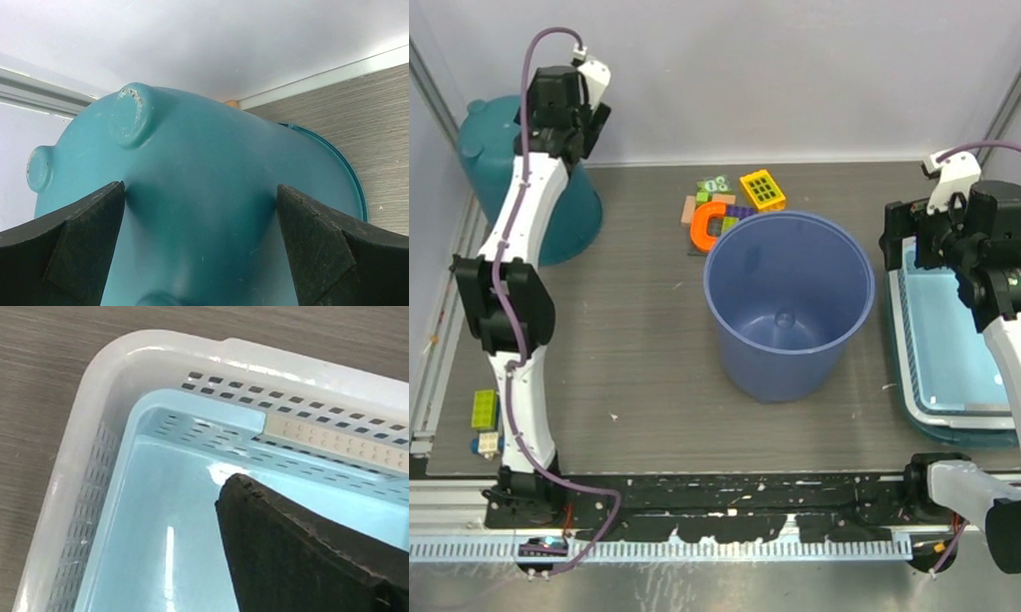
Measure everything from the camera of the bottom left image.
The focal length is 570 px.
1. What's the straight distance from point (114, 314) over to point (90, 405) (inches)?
7.4 in
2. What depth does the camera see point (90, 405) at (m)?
0.266 m
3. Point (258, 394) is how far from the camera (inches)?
11.3 in
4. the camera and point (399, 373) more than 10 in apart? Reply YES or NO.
YES
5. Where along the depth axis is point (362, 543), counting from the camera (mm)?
106 mm
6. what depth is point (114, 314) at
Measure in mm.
431 mm
